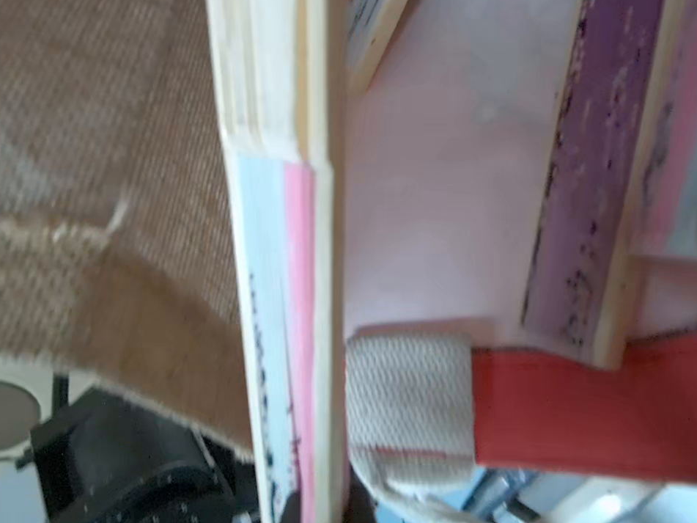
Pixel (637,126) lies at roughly 12.0 cm from the camera.
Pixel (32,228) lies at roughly 8.7 cm from the camera.
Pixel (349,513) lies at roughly 8.7 cm from the camera.
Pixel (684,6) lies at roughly 11.4 cm from the camera.
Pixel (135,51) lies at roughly 10.9 cm from the camera.
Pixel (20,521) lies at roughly 21.6 cm from the camera.
